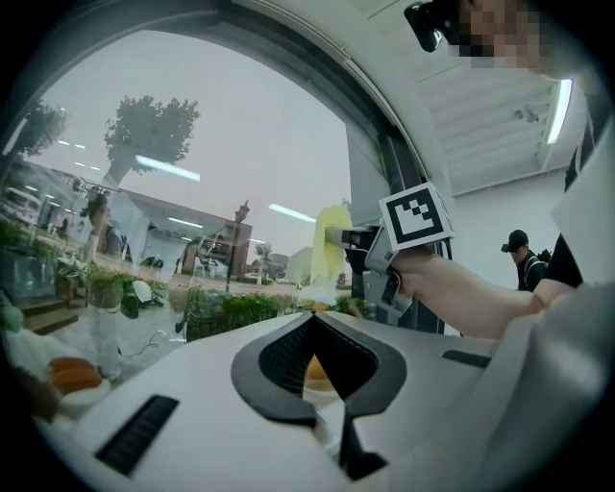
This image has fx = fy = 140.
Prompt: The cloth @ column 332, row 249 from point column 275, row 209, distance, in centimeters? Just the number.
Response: 36.6

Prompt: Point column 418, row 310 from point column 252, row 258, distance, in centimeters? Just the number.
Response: 88.9

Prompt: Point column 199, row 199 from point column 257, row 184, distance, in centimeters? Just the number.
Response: 22.2

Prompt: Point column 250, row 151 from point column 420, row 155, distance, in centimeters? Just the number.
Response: 173.7

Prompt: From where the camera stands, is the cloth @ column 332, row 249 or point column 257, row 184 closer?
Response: cloth @ column 332, row 249

